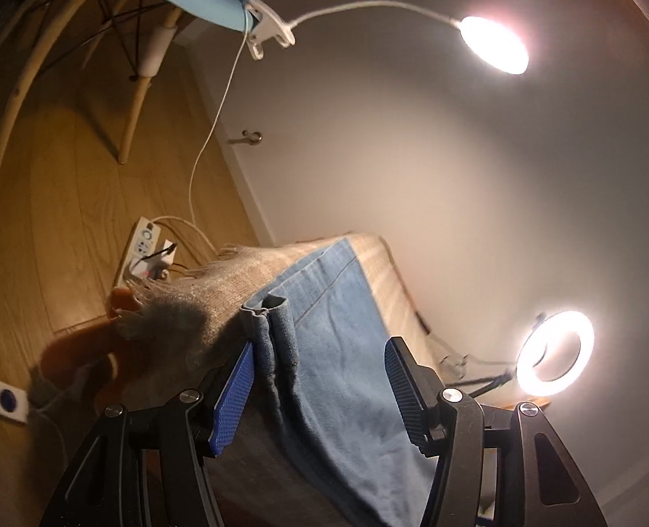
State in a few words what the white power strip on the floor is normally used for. Powering several electrical devices
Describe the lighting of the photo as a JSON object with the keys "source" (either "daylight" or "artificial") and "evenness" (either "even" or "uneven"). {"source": "artificial", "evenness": "uneven"}
what is distance of the bunched hem seen at (274,326) to the camera 128 mm
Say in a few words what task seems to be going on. Handling or folding a denim garment
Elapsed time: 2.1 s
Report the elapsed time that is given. 2.1 s
